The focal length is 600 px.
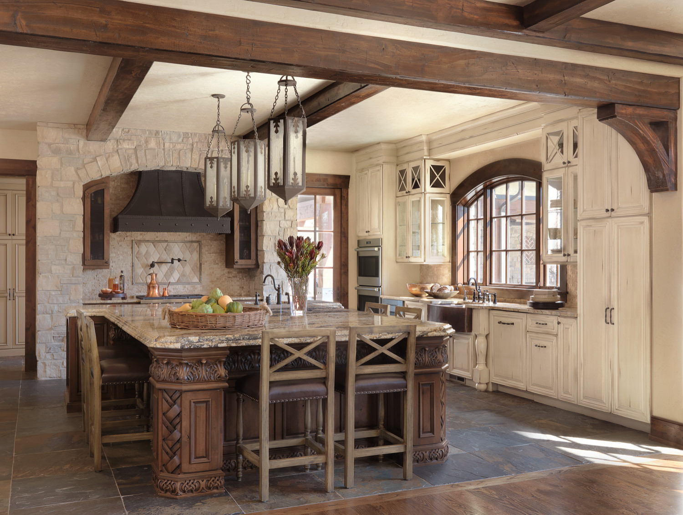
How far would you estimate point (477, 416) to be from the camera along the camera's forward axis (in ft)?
16.5

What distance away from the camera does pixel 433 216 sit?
7.62m

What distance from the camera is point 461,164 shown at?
24.6 feet

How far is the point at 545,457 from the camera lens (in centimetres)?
394

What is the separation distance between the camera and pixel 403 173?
792 centimetres

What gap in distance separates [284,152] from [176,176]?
14.6ft

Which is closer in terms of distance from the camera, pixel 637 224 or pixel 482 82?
pixel 482 82

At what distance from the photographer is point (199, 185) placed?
7977mm

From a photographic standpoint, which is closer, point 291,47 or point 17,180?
point 291,47

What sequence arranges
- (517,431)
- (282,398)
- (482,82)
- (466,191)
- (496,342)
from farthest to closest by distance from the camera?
(466,191)
(496,342)
(517,431)
(482,82)
(282,398)

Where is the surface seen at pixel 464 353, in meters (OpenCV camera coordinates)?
(1.30, 1.02, 6.30)

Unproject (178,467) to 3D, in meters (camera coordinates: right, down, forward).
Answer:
(-0.89, 1.14, 3.25)

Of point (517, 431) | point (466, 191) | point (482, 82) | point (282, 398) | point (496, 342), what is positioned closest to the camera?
point (282, 398)

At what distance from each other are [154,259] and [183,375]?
5084 mm

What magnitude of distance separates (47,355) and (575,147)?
5.99 m

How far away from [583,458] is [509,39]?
2.78m

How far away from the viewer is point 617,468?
3729 millimetres

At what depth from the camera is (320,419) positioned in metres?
3.80

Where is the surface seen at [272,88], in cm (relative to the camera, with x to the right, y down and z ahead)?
(-62, -153, 542)

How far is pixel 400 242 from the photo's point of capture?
802 centimetres

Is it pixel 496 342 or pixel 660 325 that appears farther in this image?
pixel 496 342

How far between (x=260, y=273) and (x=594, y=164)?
462 centimetres

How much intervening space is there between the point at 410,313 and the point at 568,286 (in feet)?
6.86
